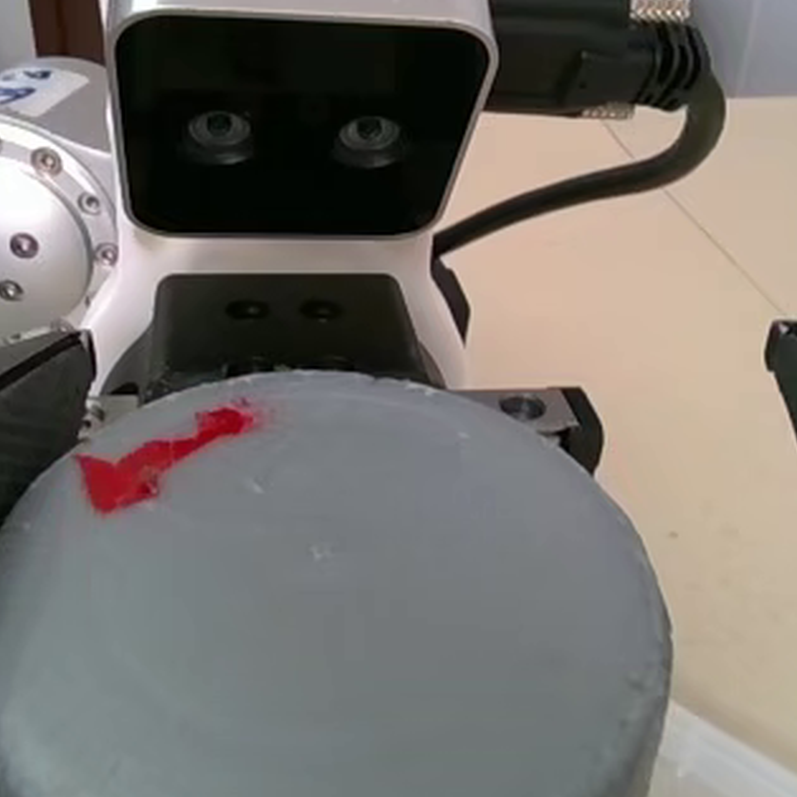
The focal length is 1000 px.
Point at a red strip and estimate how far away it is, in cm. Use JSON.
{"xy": [125, 481], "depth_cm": 7.7}
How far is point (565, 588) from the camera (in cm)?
6.9
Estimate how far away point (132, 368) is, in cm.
14.1
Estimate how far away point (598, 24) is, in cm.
13.6
